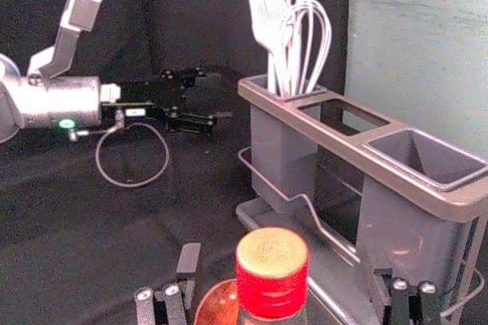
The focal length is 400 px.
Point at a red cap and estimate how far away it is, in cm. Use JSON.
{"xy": [273, 274], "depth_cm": 14.9}
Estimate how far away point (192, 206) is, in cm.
46.4
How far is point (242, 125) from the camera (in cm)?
66.8
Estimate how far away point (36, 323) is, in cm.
32.8
